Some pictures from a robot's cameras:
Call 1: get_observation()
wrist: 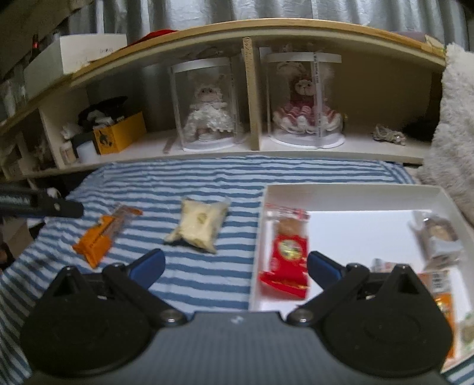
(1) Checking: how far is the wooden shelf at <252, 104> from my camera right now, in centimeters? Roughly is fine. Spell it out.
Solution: forty-three centimetres
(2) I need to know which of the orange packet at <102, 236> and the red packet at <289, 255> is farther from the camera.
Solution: the orange packet
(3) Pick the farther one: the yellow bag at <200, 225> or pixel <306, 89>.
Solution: pixel <306, 89>
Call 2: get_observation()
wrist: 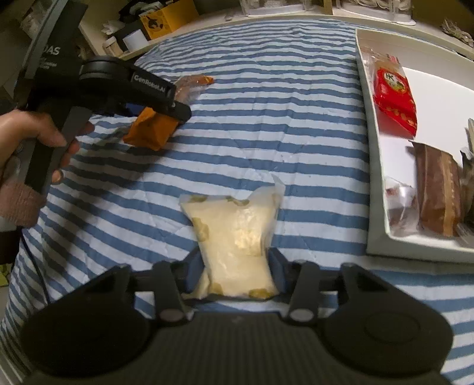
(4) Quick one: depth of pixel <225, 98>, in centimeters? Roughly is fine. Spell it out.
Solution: twenty-five centimetres
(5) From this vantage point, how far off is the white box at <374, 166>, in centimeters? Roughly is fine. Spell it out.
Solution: fifteen centimetres
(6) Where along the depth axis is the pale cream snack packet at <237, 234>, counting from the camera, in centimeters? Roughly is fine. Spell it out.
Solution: thirteen centimetres
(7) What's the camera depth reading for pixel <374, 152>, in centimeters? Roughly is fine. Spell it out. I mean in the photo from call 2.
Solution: fifteen centimetres
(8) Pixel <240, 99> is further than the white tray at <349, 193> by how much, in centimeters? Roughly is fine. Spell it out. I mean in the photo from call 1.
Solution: twenty centimetres
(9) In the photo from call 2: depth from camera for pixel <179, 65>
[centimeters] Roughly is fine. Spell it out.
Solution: thirty-two centimetres
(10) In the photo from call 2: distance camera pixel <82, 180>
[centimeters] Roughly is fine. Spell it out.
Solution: twenty-four centimetres
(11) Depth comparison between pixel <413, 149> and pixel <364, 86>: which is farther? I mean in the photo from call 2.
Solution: pixel <364, 86>
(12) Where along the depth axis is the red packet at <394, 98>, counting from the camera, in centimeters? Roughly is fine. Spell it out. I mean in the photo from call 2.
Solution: sixteen centimetres
